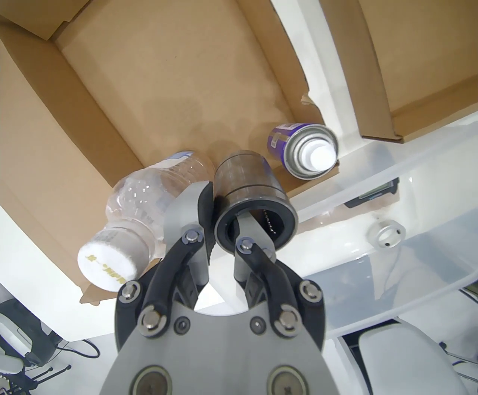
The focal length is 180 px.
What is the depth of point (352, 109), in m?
0.206
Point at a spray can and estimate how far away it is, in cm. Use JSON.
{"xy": [305, 150], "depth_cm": 12.7}
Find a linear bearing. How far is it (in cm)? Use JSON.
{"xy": [245, 180], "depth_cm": 12.0}
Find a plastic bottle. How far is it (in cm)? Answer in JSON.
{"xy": [149, 198], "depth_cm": 11.3}
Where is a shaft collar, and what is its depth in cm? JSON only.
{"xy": [386, 233], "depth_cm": 26.0}
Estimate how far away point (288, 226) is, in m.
0.119
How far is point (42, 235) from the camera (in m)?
0.291
